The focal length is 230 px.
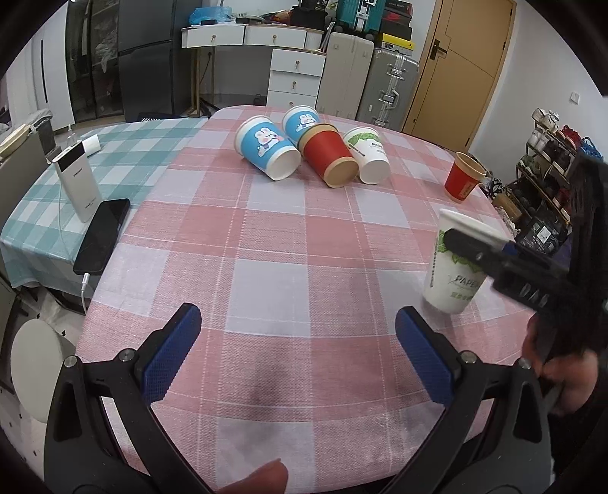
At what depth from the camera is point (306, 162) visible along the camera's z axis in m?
0.376

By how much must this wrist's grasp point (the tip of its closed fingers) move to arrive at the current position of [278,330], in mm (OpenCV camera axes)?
(-17, 44, 59)

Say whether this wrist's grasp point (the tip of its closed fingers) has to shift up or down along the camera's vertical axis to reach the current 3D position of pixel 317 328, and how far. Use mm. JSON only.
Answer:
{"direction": "down", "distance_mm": 45}

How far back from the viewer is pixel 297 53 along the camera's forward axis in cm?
117.3

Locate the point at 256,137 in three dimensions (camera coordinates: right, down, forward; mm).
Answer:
(-57, -141, 299)

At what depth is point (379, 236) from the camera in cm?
28.6

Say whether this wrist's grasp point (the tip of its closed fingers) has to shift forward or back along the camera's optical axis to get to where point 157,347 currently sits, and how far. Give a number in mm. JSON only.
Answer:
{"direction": "back", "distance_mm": 58}

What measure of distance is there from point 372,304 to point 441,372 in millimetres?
159

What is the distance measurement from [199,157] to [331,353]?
34.2 centimetres

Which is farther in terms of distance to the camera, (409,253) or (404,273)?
(409,253)

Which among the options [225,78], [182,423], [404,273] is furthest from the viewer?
[225,78]

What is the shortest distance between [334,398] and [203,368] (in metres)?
0.108

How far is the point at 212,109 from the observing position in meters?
1.654

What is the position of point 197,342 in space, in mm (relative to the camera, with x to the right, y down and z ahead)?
(-85, 87, 169)

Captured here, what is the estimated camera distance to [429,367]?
0.240ft

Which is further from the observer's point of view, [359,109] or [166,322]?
[359,109]

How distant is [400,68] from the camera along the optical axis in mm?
1165

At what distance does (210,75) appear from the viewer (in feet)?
5.166

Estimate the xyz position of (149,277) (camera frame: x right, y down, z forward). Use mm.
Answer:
(-149, 38, 199)

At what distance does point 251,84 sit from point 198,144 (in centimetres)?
181.6

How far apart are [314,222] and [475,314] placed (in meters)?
0.247

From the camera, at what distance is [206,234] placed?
0.245 m

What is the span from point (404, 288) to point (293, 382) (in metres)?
0.157

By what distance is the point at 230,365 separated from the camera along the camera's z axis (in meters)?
0.163

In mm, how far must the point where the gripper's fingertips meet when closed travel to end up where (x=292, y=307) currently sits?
81

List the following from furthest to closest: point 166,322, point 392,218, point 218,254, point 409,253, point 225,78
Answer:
1. point 225,78
2. point 392,218
3. point 409,253
4. point 218,254
5. point 166,322

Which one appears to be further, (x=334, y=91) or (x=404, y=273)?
(x=334, y=91)
